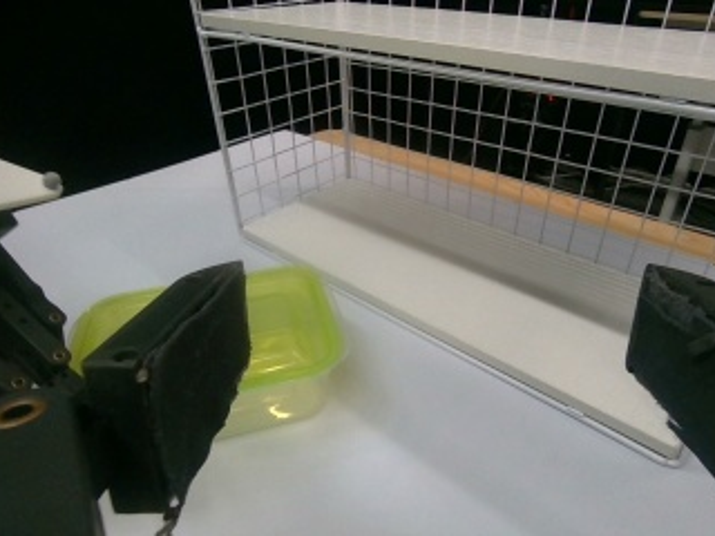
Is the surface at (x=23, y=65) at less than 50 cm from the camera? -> No.
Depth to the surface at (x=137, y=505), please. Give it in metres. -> About 0.069 m from the camera.
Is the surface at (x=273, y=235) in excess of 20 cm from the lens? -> Yes.
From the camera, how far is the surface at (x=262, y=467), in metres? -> It's roughly 0.272 m from the lens.
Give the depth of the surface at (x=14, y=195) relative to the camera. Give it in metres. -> I'd estimate 0.205 m.
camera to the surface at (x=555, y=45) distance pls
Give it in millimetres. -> Its depth is about 257 mm.
